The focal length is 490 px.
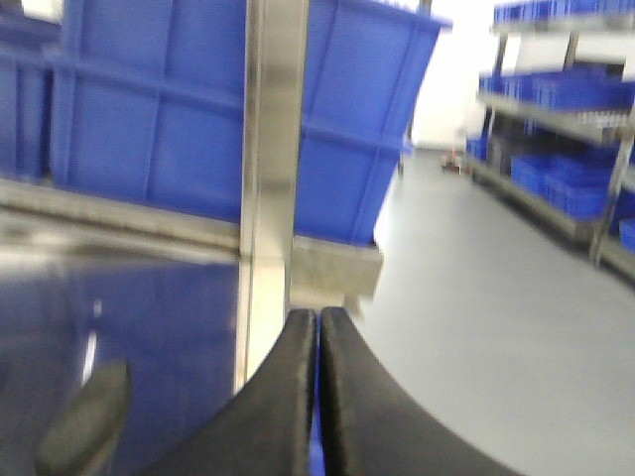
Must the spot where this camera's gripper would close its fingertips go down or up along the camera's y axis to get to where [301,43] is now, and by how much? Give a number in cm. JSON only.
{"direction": "up", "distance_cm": 22.6}

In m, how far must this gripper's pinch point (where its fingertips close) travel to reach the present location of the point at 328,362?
0.027

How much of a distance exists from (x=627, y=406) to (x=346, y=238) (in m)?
1.660

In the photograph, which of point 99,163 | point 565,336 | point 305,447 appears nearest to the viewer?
point 305,447

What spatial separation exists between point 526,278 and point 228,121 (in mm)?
2518

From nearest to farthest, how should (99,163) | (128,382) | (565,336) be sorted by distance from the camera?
(128,382) → (99,163) → (565,336)

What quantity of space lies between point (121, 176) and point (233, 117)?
0.175 meters

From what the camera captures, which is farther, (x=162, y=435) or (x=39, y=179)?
(x=39, y=179)

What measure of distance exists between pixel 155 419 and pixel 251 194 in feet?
1.001

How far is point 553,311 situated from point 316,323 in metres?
2.631

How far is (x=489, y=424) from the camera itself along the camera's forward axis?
5.424ft

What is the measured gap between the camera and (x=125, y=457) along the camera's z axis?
31.7 cm

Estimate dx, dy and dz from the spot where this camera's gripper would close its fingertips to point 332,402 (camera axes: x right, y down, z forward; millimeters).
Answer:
(3, 3, -32)

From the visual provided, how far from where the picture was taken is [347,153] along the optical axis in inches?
27.25

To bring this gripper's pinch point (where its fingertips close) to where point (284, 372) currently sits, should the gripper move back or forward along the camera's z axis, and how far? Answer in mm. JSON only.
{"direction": "back", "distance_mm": 36}

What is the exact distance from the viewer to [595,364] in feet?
6.649

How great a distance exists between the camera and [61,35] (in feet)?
1.922

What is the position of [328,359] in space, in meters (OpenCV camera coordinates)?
(0.002, 0.027, 0.094)

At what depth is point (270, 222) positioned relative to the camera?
609 mm

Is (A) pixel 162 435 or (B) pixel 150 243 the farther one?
(B) pixel 150 243

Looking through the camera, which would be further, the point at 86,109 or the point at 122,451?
the point at 86,109

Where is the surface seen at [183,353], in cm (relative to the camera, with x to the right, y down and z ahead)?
(-11.6, 11.6, 42.3)

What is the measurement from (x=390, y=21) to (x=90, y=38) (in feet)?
1.222

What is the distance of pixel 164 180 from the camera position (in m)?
0.672

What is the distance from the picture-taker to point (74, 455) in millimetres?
295

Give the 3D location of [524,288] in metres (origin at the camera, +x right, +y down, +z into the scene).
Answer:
(1.125, 0.366, 2.636)

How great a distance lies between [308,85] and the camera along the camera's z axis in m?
0.641
